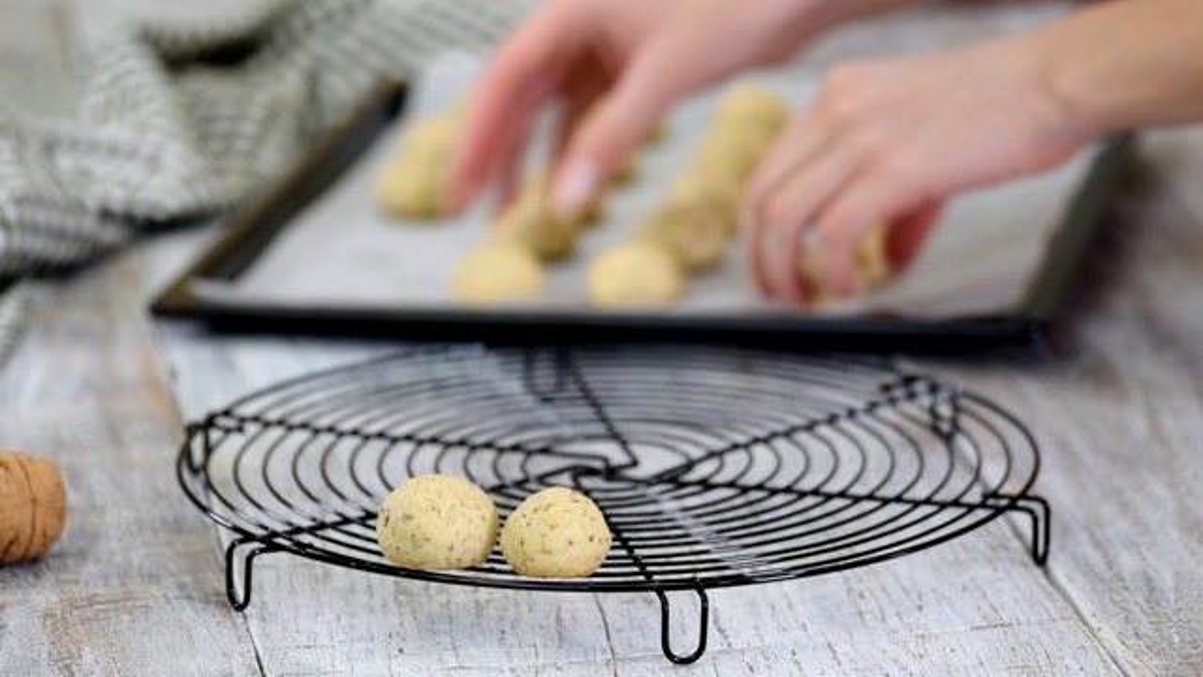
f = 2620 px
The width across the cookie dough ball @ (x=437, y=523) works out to 37 millimetres.
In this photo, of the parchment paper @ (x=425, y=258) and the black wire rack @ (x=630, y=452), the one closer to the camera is the black wire rack.
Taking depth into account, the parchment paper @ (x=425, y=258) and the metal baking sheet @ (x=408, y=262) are 8 millimetres apart.
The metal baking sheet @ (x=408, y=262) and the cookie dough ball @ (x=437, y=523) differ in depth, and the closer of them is the cookie dough ball.
